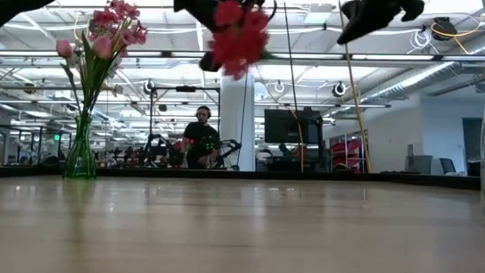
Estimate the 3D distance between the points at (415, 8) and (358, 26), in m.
0.09
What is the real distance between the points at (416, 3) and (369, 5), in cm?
7.1
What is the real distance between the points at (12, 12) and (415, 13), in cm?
62.1
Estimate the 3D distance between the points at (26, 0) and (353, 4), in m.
0.59
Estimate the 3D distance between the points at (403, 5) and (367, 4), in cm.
6.5
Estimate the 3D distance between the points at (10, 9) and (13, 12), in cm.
1.5
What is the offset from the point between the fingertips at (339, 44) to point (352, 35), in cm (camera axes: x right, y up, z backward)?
1.7, 1.2, 1.5
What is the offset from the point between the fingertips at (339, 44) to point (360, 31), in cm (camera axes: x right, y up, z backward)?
2.9, 1.6, 2.0
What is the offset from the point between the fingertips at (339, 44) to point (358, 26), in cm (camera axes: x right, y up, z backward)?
2.5, 2.5, 2.2
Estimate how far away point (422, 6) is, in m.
0.43
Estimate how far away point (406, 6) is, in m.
0.43
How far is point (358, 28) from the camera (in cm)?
52.0
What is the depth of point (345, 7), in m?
0.58
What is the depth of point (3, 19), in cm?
45.4
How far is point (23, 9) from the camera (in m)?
0.47
